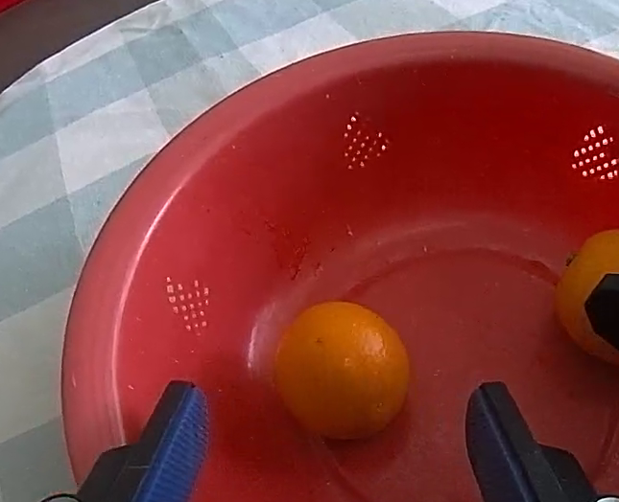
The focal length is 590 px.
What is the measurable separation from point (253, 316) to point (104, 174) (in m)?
0.123

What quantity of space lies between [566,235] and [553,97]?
4.7cm

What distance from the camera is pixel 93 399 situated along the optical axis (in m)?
0.129

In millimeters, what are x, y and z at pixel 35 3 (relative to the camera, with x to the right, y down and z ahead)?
(-854, -760, 1583)

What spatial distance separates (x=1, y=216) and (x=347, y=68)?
18.4 cm

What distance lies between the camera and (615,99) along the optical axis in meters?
0.166

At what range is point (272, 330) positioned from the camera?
0.191 meters

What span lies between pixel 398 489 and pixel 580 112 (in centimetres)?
13.0

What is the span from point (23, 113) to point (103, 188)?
108 mm

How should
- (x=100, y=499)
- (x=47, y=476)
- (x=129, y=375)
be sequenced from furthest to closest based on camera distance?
(x=47, y=476) → (x=129, y=375) → (x=100, y=499)

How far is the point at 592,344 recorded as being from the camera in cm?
15.5

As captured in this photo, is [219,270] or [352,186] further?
[352,186]

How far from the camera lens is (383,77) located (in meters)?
0.190

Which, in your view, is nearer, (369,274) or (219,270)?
(219,270)

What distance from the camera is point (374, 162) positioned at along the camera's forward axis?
20.3 centimetres

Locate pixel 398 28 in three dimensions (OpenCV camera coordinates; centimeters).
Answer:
(4.7, -11.8, 29.7)

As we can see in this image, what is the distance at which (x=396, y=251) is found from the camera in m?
0.204

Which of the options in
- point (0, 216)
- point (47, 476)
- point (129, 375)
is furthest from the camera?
point (0, 216)

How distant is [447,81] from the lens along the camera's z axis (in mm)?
189

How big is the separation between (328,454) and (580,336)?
81mm

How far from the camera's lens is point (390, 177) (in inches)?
8.08

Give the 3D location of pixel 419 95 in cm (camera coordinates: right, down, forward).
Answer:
(3.7, -5.2, 19.2)
